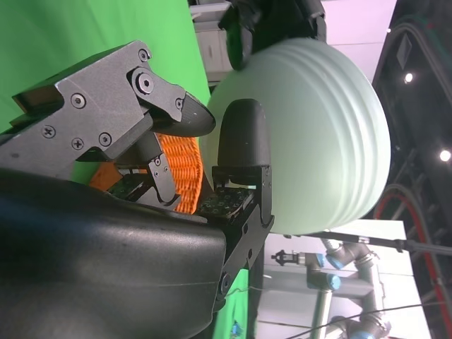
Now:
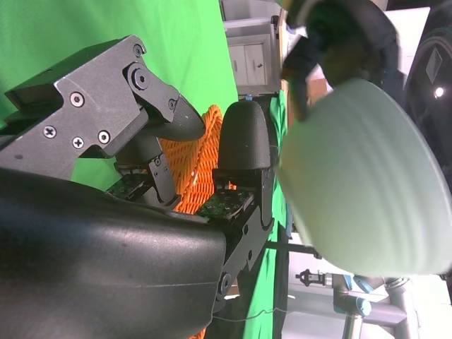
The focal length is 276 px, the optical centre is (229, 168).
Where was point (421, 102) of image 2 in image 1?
[393, 88]
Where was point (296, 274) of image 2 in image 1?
[271, 255]
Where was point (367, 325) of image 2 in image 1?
[337, 299]
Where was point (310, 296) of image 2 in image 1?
[284, 275]
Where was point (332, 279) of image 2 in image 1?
[305, 258]
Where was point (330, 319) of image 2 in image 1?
[302, 295]
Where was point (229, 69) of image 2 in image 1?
[197, 56]
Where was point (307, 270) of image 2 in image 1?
[282, 251]
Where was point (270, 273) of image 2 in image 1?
hidden
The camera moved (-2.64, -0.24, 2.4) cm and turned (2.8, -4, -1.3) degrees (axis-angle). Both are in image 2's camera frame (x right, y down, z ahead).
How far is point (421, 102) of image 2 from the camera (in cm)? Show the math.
Match in image 1: (393, 88)
Lens distortion: small
Without the rotation = (393, 88) rotated by (-2.8, 4, 1.3) degrees = (420, 103)
Shift in x = 420 - 421 = -1 px, too small to triangulate
Depth: about 394.6 cm
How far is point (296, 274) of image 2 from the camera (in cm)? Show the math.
Match in image 1: (271, 255)
Lens distortion: small
Without the rotation = (271, 255) rotated by (-2.8, 4, 1.3) degrees = (290, 273)
Shift in x = 290 - 296 = -6 px, too small to triangulate
Depth: about 136.8 cm
